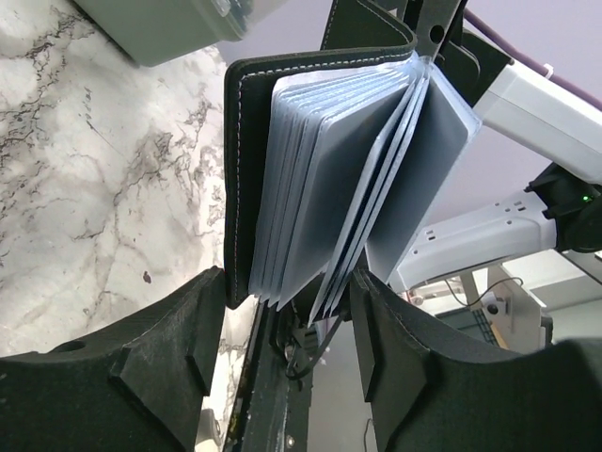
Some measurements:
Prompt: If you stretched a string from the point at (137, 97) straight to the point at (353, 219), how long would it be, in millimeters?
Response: ~309mm

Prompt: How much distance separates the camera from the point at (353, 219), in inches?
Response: I'd estimate 4.8in.

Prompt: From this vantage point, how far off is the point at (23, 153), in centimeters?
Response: Somewhere near 21.6cm.

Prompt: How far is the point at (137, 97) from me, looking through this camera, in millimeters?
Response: The point at (137, 97) sits about 347mm away.

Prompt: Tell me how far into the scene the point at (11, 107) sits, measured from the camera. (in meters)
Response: I'd estimate 0.219m.

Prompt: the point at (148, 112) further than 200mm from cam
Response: Yes.

